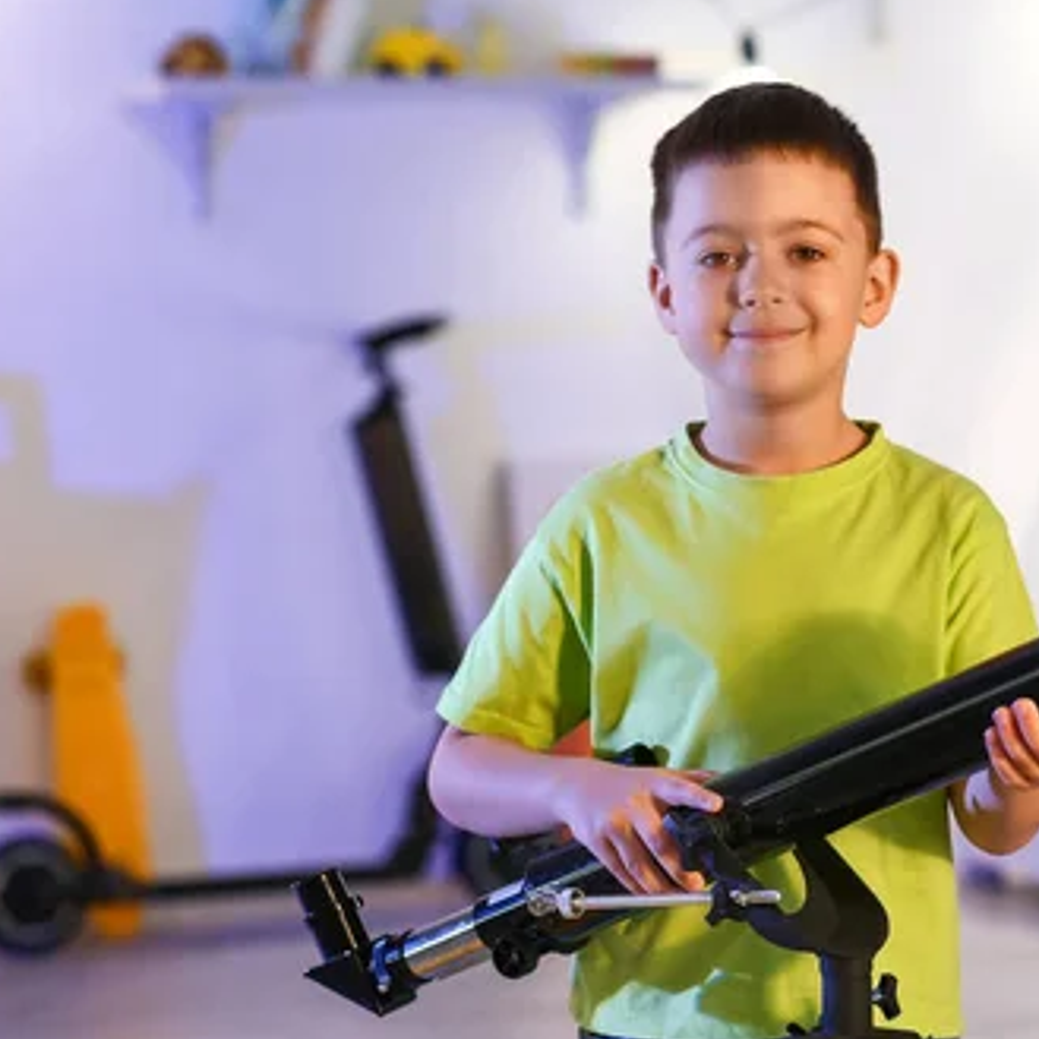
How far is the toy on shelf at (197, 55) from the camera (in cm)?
531.6
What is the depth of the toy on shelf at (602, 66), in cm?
554.3
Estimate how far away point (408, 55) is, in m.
5.422
